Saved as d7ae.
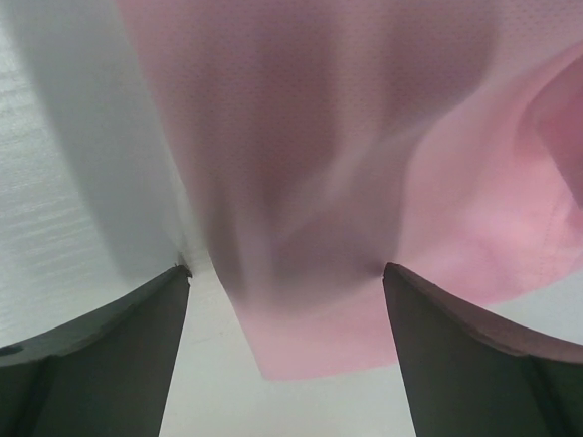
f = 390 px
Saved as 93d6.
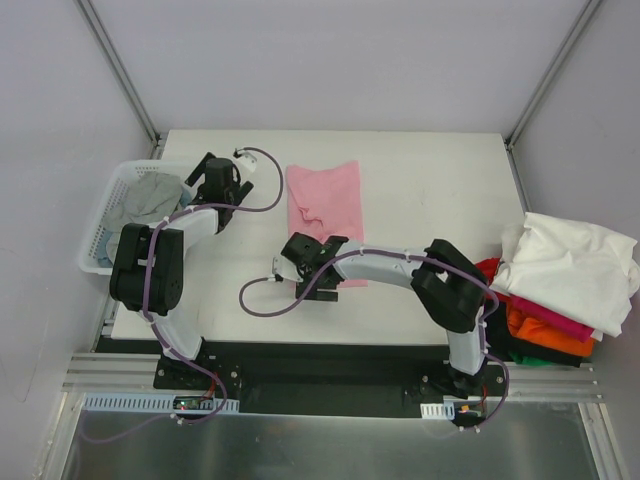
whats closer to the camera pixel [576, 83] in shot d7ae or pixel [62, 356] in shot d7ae Pixel [62, 356] in shot d7ae, I think.
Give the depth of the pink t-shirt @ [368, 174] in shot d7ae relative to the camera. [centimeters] Around 13.9 cm.
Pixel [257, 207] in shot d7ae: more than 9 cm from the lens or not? Yes
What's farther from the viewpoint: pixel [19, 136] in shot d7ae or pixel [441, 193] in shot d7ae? Pixel [441, 193] in shot d7ae is the more distant one.
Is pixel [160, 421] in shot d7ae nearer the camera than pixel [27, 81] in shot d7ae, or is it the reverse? That would be pixel [27, 81] in shot d7ae.
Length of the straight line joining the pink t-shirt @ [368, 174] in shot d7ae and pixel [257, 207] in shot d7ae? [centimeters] The distance is about 4.1 cm.
